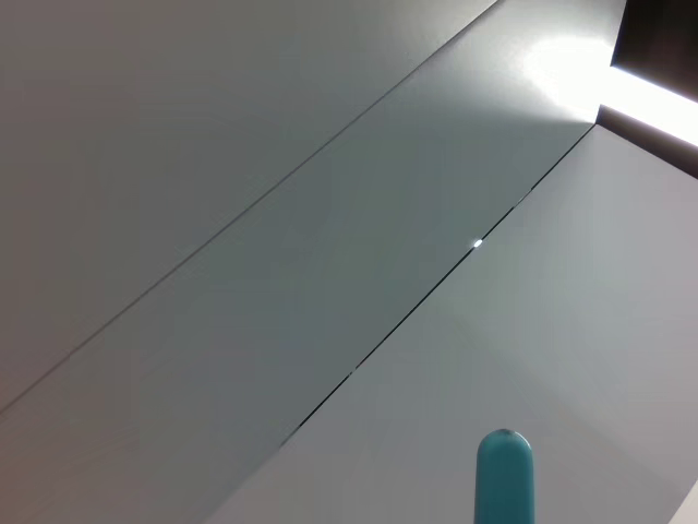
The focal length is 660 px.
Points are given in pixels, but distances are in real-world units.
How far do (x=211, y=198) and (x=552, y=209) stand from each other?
0.67m

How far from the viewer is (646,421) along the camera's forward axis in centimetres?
84.9

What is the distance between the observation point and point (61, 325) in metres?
0.46

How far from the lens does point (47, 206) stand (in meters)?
0.40

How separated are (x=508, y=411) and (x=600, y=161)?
0.45m

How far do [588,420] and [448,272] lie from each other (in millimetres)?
271

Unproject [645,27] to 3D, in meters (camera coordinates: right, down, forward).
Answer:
(1.096, -0.857, 2.421)

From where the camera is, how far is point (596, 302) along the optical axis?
0.94 metres

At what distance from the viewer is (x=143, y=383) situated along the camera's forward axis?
0.56m

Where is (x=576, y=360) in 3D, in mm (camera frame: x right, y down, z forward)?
(315, 129, 896)

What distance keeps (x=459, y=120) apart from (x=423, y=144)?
6.2 cm

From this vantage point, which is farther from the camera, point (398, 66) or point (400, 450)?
point (400, 450)

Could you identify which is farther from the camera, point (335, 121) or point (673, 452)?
point (673, 452)

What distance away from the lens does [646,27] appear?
241.9cm

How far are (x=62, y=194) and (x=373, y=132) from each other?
0.30m

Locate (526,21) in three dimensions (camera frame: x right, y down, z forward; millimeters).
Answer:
(197, -260, 715)

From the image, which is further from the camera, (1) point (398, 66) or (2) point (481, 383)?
(2) point (481, 383)

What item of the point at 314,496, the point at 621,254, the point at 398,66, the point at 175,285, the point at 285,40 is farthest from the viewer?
the point at 621,254

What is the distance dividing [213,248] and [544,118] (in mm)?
571

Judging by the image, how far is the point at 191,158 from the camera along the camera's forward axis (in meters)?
0.46

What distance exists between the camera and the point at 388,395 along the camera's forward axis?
88.6cm

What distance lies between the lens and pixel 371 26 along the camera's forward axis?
1.726 ft

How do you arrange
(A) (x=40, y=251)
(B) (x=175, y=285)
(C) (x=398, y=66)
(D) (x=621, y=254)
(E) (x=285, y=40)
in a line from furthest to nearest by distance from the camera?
(D) (x=621, y=254) > (C) (x=398, y=66) > (B) (x=175, y=285) > (E) (x=285, y=40) > (A) (x=40, y=251)
